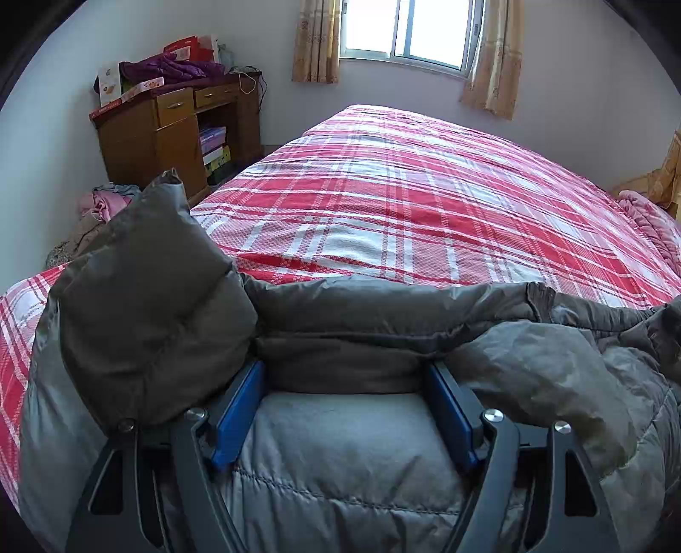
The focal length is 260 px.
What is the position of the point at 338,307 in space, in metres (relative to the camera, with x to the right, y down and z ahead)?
(-0.002, 0.007, 0.109)

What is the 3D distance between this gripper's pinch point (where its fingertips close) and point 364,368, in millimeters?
26

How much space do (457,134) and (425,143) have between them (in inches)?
13.16

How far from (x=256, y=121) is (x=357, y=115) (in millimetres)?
1375

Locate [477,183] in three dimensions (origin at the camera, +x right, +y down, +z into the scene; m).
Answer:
(0.203, -0.164, 0.335)

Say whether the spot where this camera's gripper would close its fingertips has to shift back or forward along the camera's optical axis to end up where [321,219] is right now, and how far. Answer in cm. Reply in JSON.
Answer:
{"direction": "forward", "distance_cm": 8.4}

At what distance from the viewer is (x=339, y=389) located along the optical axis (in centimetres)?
10.5

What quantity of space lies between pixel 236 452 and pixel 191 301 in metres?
0.058

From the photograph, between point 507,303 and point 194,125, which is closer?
point 507,303

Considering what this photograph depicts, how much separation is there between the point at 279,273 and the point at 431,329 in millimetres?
102

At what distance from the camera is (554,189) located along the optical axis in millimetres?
438

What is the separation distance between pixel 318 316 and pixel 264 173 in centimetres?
25.9

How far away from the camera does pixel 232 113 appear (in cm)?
134.0

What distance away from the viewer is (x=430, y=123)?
750mm

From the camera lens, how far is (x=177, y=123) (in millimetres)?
881

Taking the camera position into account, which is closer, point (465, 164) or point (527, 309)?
point (527, 309)

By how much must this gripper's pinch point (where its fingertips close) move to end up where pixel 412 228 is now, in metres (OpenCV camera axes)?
(0.059, -0.090, 0.086)

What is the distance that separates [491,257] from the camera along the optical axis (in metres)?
0.199

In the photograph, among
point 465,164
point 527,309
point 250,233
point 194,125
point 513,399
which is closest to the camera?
point 513,399

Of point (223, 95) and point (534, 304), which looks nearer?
point (534, 304)

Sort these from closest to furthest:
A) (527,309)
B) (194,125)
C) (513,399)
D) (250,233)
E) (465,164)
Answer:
(513,399), (527,309), (250,233), (465,164), (194,125)

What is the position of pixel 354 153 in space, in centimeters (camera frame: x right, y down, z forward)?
(1.6, -21.1, 35.9)

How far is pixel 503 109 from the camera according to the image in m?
1.220

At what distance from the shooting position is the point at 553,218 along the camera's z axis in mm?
302

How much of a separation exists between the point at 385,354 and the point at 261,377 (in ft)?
0.174

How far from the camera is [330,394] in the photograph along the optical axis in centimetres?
10.4

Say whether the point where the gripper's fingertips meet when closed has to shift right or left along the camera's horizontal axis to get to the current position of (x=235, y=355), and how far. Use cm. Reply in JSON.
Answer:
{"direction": "left", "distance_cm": 4.3}
